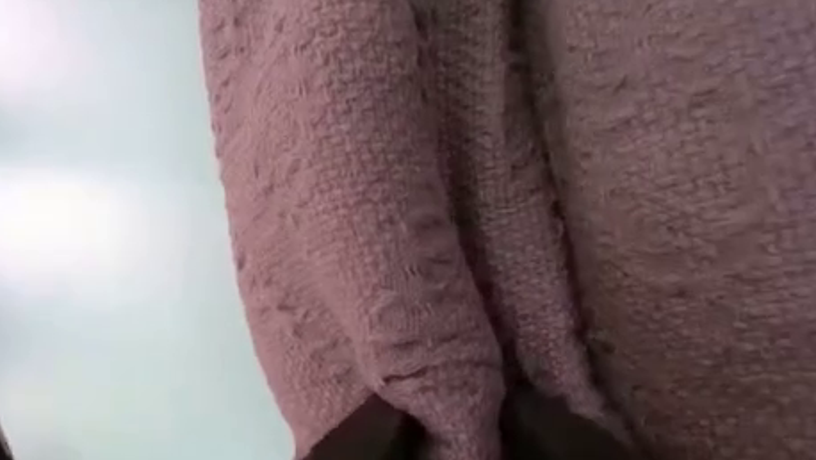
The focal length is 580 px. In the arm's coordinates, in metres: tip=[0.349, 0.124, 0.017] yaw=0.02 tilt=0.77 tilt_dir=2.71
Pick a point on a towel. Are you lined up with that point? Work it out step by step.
Towel: at (458, 387)
Going straight down, the gripper lands at: (499, 394)
Gap right in the image ~ 0.011 m, ignoring height (the point only appears left of the landing spot because of the viewpoint)
Gap up in the image ~ 0.007 m
Image right, in the arm's axes = (cos(yaw), sin(yaw)) = (cos(0.02), sin(0.02)) = (1.000, 0.020)
Image up, in the arm's axes = (-sin(yaw), cos(yaw)) = (-0.020, 1.000)
Move = gap right * image right + gap up * image up = 0.011 * (1.000, 0.020) + 0.007 * (-0.020, 1.000) = (0.011, 0.007) m
Goal = tip + move = (0.349, 0.124) + (0.011, 0.007) = (0.360, 0.131) m
Length of the move = sqrt(0.011**2 + 0.007**2) = 0.013 m
Lined up (within 0.02 m)? 0.013 < 0.02, so yes
